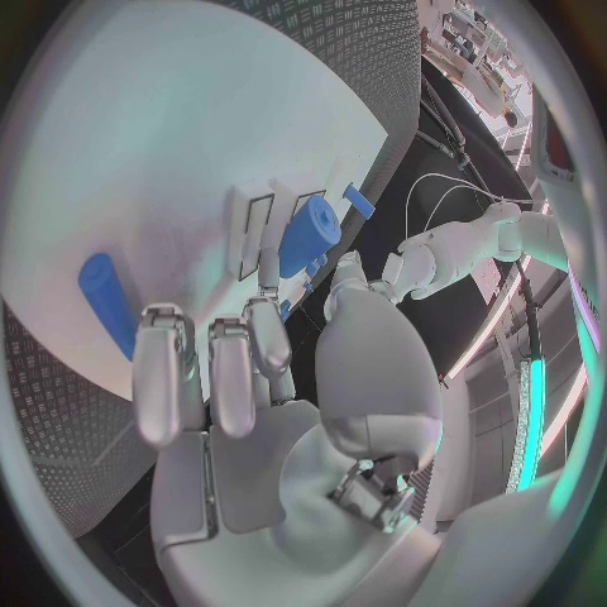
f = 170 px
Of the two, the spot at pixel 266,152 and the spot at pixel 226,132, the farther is the spot at pixel 266,152.
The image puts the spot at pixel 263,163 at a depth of 3 inches.
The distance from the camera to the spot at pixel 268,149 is 3 inches.
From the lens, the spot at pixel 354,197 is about 8 inches away.
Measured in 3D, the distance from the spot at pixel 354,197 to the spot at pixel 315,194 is 4 inches.
